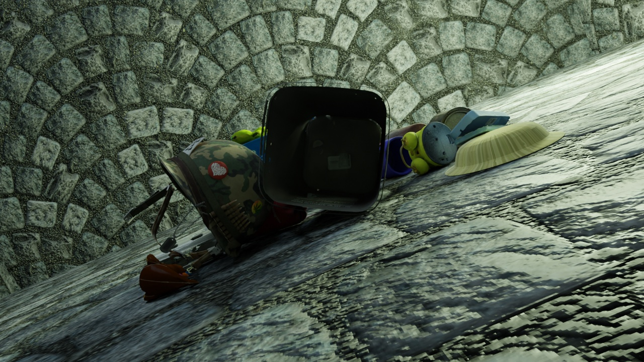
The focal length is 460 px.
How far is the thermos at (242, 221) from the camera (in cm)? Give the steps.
Opposite edges: (209, 224), (306, 212)
Physical span across the line of sight ≈ 19.5 cm
Apparent span = sqrt((306 - 209)^2 + (224 - 212)^2) = 98 px
Distance from the camera = focal length * physical span / apparent span = 460 * 19.5 / 98 = 91.5 cm
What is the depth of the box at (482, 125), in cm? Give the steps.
Opposite edges: (450, 140), (507, 114)
Physical span across the line of sight ≈ 11.7 cm
Apparent span = sqrt((507 - 450)^2 + (140 - 114)^2) = 63 px
Distance from the camera = focal length * physical span / apparent span = 460 * 11.7 / 63 = 85.4 cm
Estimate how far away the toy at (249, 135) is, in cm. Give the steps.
Opposite edges: (231, 138), (262, 133)
Physical span across the line of sight ≈ 7.9 cm
Apparent span = sqrt((262 - 231)^2 + (138 - 133)^2) = 31 px
Distance from the camera = focal length * physical span / apparent span = 460 * 7.9 / 31 = 117.2 cm
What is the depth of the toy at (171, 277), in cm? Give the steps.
Opposite edges: (139, 281), (197, 281)
Physical span across the line of sight ≈ 9.1 cm
Apparent span = 197 - 139 = 58 px
Distance from the camera = focal length * physical span / apparent span = 460 * 9.1 / 58 = 72.2 cm
